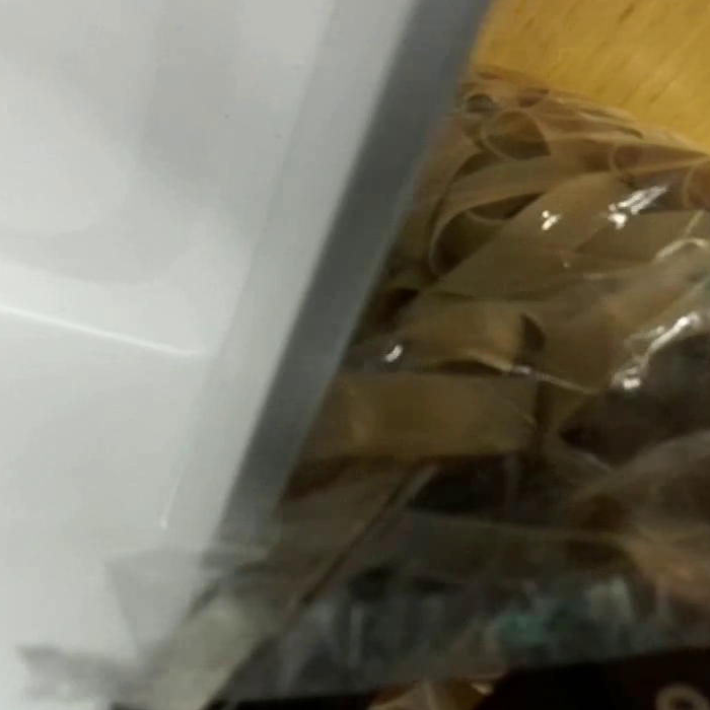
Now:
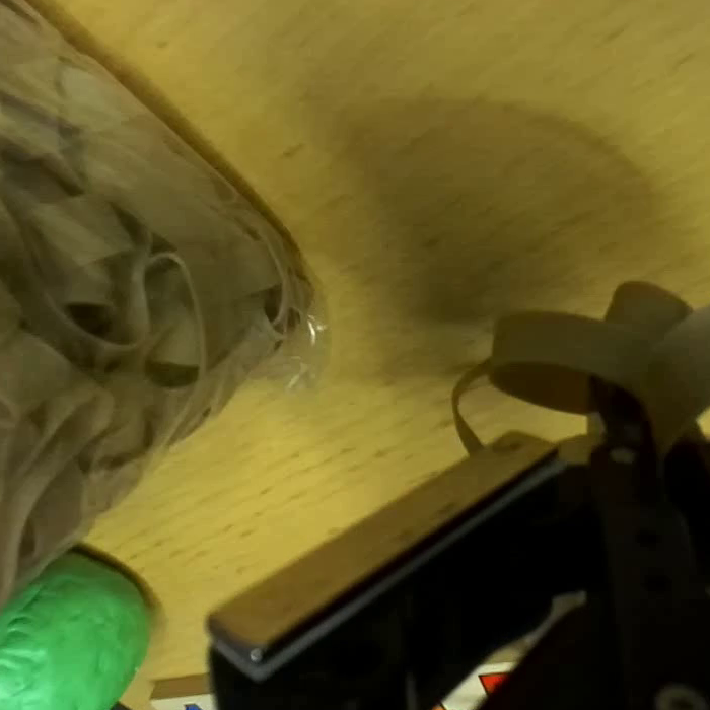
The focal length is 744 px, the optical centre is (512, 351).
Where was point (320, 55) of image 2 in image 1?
out of view
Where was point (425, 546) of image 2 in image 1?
on the gripper
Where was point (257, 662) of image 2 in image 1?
on the gripper
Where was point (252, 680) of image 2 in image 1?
on the gripper
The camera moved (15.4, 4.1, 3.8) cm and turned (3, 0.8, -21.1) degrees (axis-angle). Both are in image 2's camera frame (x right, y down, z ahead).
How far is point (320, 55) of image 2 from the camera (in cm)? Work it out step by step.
In image 1: out of view, so can't triangulate
Estimated depth ≈ 18.7 cm
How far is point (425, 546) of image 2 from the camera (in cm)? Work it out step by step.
In image 1: it moves with the camera, so can't triangulate
Estimated depth ≈ 10.1 cm
